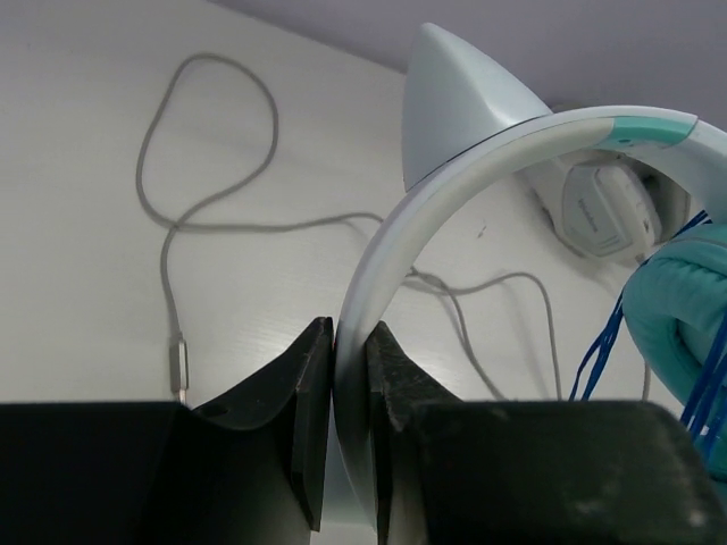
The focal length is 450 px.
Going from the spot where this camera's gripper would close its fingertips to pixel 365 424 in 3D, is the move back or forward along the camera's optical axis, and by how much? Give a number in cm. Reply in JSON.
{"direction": "back", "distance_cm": 2.3}

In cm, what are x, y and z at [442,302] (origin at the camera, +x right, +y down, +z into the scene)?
(7.2, 2.2, 42.2)

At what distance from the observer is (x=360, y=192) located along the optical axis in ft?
1.432

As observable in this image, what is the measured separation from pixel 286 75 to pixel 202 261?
0.227m

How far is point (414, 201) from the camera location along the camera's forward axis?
121 mm

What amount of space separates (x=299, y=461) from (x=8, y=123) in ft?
1.345

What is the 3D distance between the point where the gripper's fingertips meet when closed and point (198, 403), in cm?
21.8

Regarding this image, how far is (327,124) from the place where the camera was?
0.454m

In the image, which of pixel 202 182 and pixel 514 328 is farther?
pixel 514 328

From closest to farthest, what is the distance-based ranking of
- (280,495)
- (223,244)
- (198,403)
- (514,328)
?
1. (280,495)
2. (198,403)
3. (223,244)
4. (514,328)

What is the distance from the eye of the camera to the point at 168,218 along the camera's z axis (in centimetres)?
35.8

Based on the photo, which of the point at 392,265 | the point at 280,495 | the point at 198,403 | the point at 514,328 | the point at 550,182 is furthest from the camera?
the point at 550,182

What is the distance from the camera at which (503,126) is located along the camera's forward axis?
0.119 meters

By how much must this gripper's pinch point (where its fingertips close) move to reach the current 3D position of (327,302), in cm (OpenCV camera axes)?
(-2.8, 0.4, 23.2)

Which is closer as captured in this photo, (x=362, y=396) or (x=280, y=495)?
(x=280, y=495)

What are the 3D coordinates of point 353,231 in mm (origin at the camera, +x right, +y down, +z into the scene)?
(-12, -45, 418)

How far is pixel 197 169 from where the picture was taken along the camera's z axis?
15.18 inches

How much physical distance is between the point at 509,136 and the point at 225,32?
1.442 ft

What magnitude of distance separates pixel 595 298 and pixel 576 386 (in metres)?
0.112

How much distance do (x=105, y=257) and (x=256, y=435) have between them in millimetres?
340

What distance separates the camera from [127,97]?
1.274 feet

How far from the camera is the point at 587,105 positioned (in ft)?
1.801

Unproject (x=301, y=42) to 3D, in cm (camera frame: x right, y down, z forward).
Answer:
(-7.1, -25.9, 48.3)

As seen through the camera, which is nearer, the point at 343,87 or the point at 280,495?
the point at 280,495

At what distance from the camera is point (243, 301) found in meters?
0.357

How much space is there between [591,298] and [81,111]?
528mm

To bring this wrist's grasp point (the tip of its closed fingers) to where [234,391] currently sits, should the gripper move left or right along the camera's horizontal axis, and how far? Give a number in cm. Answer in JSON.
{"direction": "left", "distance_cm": 2.0}
